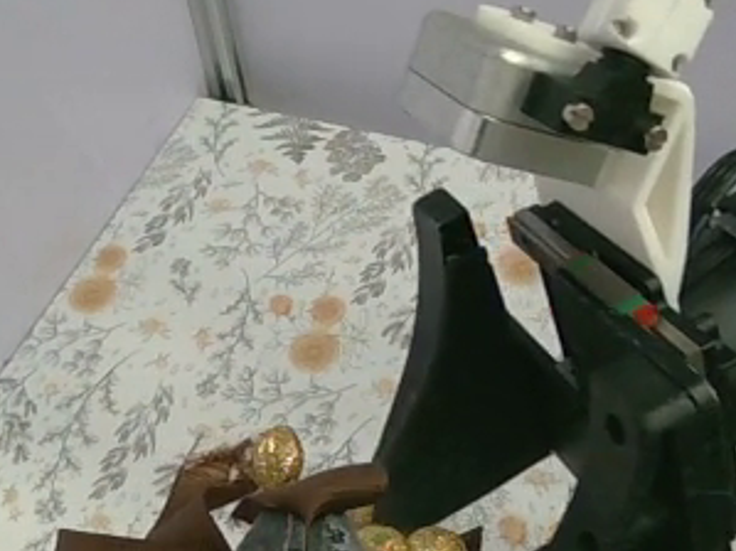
which farther the spot at (x=72, y=220) or the spot at (x=567, y=306): spot at (x=72, y=220)
viewer distance to the spot at (x=592, y=229) (cm): 23.9
the spot at (x=582, y=72) vs the spot at (x=200, y=355) nearer: spot at (x=582, y=72)
the spot at (x=289, y=313) distance to camera (cm): 77.2
the spot at (x=331, y=328) observed depth (cm): 75.7
